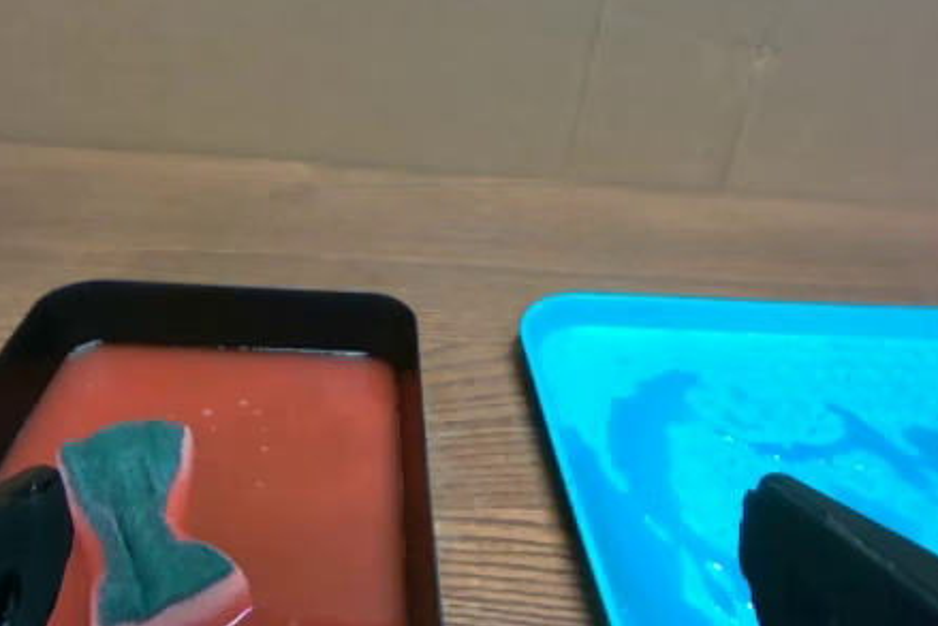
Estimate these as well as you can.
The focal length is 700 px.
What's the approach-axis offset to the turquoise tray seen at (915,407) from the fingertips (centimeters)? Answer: 23.8 cm
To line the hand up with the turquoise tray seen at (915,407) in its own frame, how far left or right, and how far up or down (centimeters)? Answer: 28.3 cm to the right / 16.9 cm down
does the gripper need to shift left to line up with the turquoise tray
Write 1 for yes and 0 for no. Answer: 0
